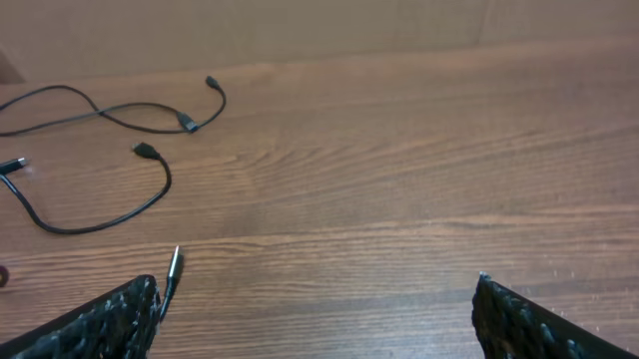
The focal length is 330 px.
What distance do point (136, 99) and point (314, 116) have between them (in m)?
0.293

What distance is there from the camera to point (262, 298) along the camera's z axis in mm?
263

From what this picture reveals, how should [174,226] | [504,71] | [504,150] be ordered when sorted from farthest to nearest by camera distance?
[504,71], [504,150], [174,226]

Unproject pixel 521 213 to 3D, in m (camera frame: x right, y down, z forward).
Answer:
(0.192, 0.032, 0.308)

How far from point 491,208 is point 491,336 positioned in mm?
259

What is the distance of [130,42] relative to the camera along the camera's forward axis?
1.782ft

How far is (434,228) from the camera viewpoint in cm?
30.1

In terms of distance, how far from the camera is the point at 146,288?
0.290 feet

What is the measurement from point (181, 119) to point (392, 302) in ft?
1.188

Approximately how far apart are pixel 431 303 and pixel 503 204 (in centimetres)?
13.4

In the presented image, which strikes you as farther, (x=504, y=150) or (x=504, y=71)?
(x=504, y=71)

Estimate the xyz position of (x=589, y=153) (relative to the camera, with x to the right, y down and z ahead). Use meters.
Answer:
(0.303, -0.031, 0.361)

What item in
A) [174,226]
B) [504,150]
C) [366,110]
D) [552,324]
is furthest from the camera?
[366,110]

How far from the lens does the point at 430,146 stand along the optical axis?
0.386m

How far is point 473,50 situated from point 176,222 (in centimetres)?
54.8

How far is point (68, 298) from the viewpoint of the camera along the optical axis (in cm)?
27.2

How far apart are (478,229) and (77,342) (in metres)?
0.304

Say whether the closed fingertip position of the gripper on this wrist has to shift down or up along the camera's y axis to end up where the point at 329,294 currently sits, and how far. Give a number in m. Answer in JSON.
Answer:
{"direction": "down", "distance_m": 0.059}

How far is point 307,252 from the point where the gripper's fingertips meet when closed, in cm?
19.9

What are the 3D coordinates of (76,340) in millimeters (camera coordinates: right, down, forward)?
(-48, 32, 64)

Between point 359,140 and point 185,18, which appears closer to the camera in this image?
point 359,140

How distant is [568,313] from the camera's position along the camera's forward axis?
0.240 meters

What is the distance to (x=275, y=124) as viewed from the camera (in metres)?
0.437

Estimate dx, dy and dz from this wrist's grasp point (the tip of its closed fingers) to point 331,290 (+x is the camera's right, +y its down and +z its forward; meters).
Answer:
(0.010, 0.056, 0.170)

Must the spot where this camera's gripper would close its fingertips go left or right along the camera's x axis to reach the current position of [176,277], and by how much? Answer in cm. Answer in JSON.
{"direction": "left", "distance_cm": 12.1}

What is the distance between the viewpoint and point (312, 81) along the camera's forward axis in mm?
516

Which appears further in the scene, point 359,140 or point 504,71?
point 504,71
